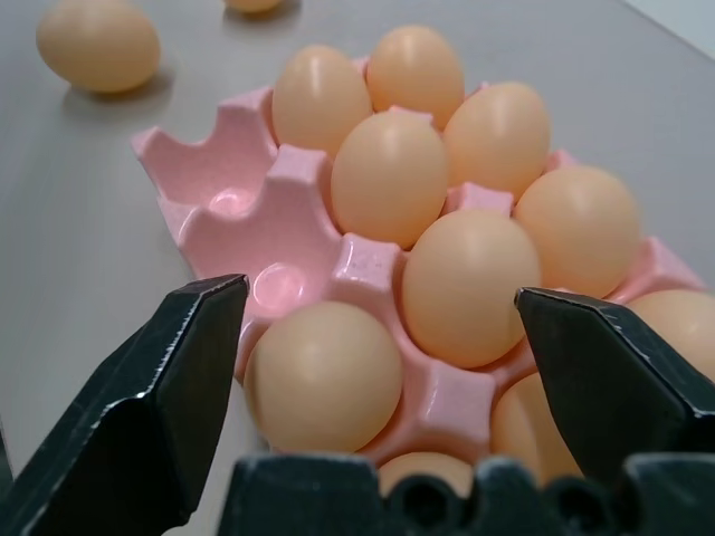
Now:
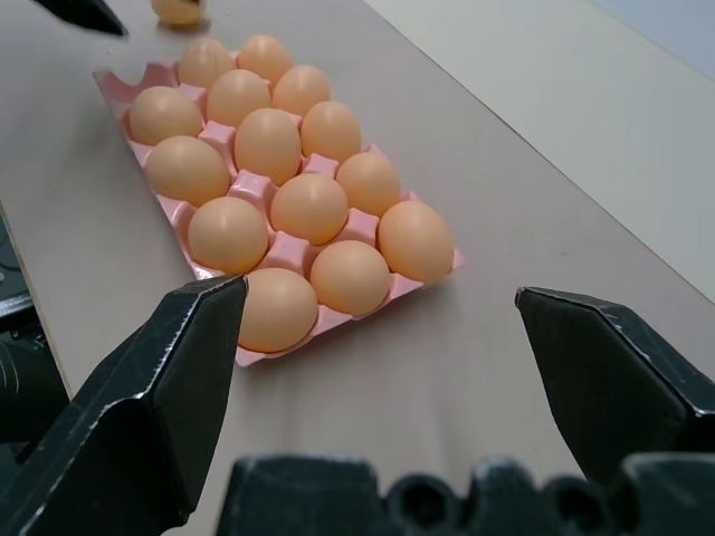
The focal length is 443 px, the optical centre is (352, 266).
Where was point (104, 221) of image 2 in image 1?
hidden
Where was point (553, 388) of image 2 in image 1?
on the gripper
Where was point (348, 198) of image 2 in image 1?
hidden
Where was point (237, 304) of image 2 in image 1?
on the gripper
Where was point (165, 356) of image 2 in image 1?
on the gripper
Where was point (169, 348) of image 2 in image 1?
on the gripper
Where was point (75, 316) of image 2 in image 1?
out of view
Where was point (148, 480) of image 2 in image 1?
on the gripper
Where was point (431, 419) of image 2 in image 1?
out of view
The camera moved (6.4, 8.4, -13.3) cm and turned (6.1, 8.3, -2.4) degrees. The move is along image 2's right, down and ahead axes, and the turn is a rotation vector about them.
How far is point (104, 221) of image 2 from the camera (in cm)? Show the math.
Same point in image 1: hidden, so can't triangulate
Depth ≈ 26.0 cm
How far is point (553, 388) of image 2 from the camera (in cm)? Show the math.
Same point in image 1: it moves with the camera, so can't triangulate
Depth ≈ 8.8 cm
